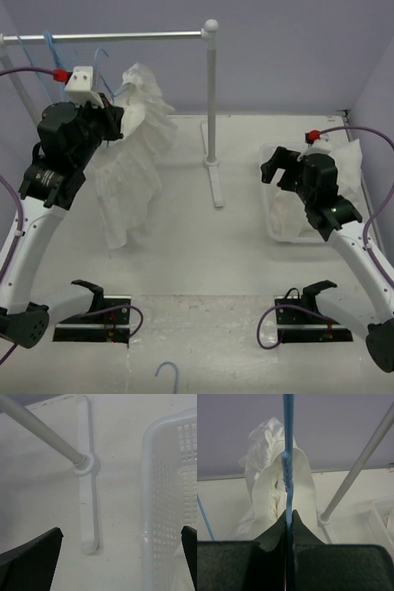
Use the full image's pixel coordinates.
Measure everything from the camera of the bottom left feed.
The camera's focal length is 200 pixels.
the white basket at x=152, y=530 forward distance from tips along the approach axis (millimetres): 61
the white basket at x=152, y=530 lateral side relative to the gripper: right
